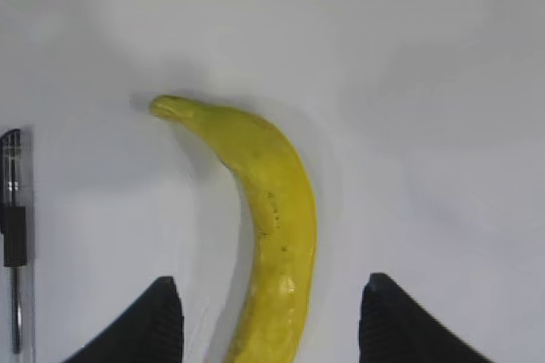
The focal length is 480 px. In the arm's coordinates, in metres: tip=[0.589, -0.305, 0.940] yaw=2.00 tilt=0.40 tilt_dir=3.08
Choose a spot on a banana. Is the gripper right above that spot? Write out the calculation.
Banana: pixel (272, 197)
Where the gripper would land: (211, 214)
Error right in the image: about 0.027 m
Error up in the image: about 0.012 m
Image right, in the arm's axes = (cos(yaw), sin(yaw)) = (cos(2.00), sin(2.00)) = (-0.416, 0.909)
Image up, in the arm's axes = (-sin(yaw), cos(yaw)) = (-0.909, -0.416)
Move = error right * image right + error up * image up = 0.027 * (-0.416, 0.909) + 0.012 * (-0.909, -0.416) = (-0.022, 0.020) m
Goal = tip + move = (0.589, -0.305) + (-0.022, 0.020) = (0.567, -0.285) m
Distance to move = sqrt((-0.022)^2 + 0.020^2) = 0.030 m
Lined up (within 0.02 m)? 0.030 >= 0.02, so no
